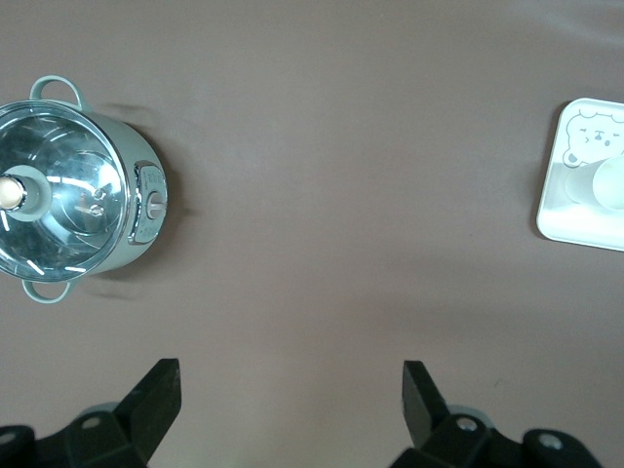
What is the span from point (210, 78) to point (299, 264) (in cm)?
33.4

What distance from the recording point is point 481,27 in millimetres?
578

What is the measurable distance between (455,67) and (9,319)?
0.867 meters

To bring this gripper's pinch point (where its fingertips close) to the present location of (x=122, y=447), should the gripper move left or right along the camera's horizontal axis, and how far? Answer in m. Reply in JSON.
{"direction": "left", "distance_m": 0.039}

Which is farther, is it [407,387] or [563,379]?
[563,379]

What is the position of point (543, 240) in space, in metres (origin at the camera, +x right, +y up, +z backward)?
(0.370, -0.003, -0.607)

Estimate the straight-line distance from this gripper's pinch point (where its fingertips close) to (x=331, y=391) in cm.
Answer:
52.8

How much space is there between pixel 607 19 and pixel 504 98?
0.184 metres

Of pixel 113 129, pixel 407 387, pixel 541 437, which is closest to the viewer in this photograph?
pixel 541 437

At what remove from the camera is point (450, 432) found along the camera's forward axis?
0.104 m

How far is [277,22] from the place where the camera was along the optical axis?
59.0cm

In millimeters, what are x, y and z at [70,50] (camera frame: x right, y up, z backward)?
(-397, 305, -608)

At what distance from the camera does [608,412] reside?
631 mm

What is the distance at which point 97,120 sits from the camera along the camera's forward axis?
19.60 inches

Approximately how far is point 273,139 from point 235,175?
8.5 centimetres

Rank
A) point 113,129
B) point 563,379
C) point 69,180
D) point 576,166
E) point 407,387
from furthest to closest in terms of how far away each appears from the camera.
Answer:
point 563,379 > point 576,166 > point 69,180 > point 113,129 > point 407,387

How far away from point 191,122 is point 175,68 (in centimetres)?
8.8

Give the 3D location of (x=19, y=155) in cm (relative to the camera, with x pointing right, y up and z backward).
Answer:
(-41.5, 11.6, -52.7)

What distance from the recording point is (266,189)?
618 mm

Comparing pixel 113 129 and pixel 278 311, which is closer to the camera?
pixel 113 129

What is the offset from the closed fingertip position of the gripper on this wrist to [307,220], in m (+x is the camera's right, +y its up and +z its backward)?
(-0.002, 0.091, -0.456)

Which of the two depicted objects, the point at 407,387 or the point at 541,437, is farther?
the point at 407,387

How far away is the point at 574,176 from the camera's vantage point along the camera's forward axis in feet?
1.868

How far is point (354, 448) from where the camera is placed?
65.9 cm

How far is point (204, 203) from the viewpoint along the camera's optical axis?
2.051 feet

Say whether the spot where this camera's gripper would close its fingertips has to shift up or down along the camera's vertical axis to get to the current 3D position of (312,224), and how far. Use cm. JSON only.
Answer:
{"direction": "up", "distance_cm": 8.4}

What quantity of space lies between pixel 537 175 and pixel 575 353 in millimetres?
303
